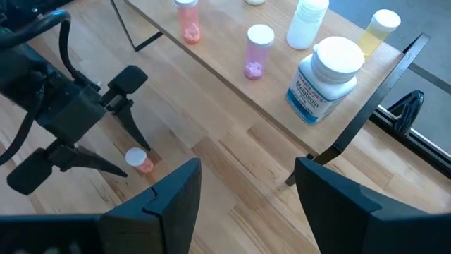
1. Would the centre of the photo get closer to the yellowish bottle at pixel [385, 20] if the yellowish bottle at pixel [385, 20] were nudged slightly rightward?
no
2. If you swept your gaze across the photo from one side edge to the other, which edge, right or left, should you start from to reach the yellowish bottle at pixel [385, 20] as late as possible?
left
